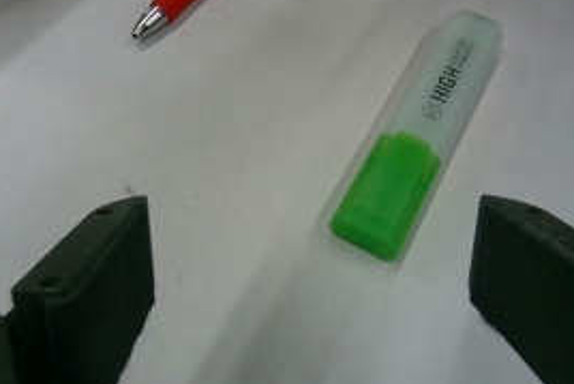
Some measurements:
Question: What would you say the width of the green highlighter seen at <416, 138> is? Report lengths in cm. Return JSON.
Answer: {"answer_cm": 2.6}

